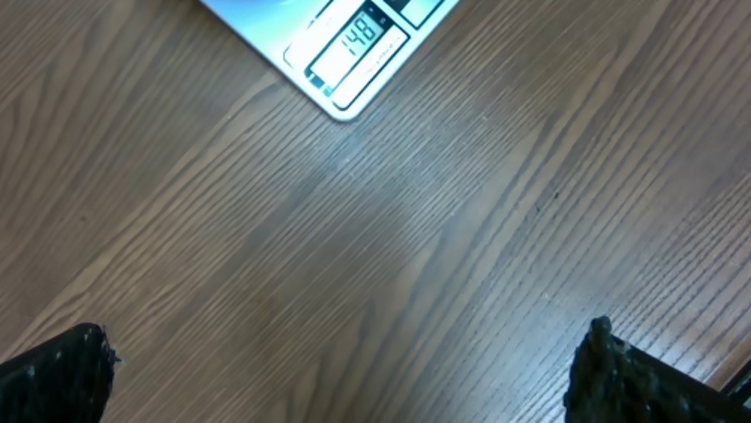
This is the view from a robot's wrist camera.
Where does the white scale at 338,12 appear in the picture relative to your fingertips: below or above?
In the picture, the white scale at 338,12 is above the fingertips.
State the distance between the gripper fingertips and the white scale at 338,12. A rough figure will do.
I'd put it at 0.27 meters.
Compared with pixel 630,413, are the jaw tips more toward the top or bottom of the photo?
The jaw tips are nearer the top of the photo than pixel 630,413.
